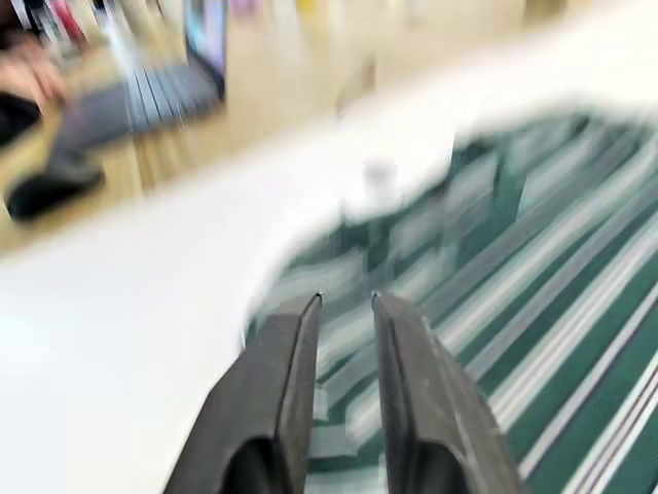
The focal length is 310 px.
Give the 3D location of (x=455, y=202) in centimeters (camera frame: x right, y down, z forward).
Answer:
(8.4, -4.7, 21.9)

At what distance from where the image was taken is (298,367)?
0.064 metres

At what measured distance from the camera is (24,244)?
0.276m

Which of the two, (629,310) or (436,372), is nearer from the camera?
(436,372)

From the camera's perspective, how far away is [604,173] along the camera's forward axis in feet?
0.714

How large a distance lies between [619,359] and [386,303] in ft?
0.447

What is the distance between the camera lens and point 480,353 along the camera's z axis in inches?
6.02

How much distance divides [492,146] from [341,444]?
0.811 ft

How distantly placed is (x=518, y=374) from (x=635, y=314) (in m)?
0.070

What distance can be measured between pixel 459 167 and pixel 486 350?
5.93 inches

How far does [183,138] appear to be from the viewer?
1.219 feet

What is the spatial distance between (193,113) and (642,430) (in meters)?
0.502

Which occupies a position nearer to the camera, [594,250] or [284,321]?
[284,321]

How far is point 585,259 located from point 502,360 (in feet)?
0.275

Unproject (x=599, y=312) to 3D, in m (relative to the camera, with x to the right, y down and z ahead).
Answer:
(0.133, 0.021, 0.157)

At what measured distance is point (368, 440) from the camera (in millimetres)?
123

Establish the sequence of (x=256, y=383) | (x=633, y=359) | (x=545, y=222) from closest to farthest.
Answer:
(x=256, y=383) < (x=633, y=359) < (x=545, y=222)

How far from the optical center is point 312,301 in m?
0.083

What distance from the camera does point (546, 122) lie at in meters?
0.265

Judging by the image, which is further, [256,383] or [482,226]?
[482,226]

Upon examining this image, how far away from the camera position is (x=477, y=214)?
0.209 metres

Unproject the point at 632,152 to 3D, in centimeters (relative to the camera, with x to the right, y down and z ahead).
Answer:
(21.8, -8.6, 22.7)

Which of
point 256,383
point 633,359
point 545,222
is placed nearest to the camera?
point 256,383
